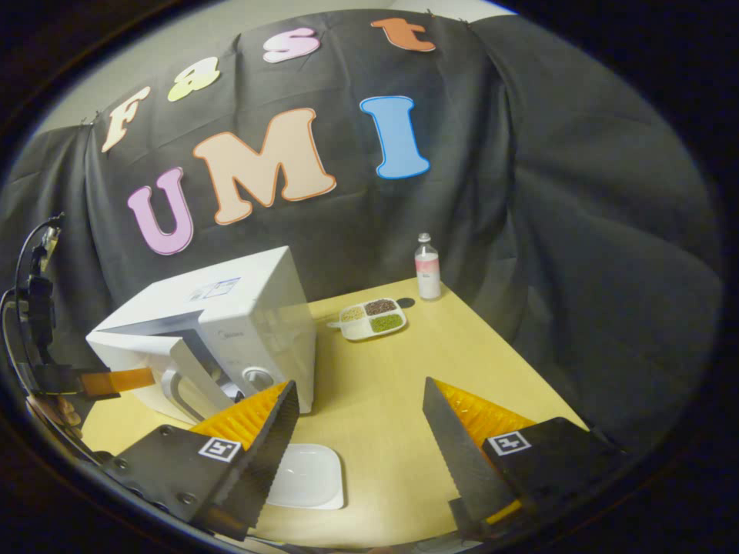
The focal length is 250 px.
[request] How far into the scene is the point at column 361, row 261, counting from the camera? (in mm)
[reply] ~732 mm
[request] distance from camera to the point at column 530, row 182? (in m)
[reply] ~0.60 m
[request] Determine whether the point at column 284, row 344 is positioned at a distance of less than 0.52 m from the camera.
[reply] yep
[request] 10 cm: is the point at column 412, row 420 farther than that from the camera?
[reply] yep
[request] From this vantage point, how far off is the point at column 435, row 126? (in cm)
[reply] ~59 cm
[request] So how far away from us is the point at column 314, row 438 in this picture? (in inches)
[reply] ~12 in
